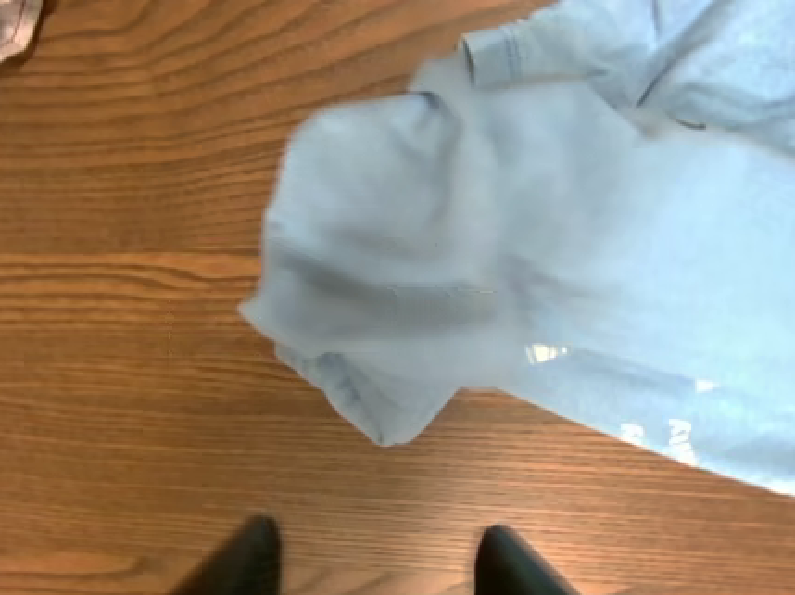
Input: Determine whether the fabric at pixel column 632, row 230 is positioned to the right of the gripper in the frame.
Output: yes
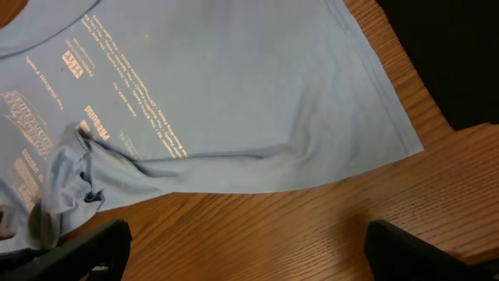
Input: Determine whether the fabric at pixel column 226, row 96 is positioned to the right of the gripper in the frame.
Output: no
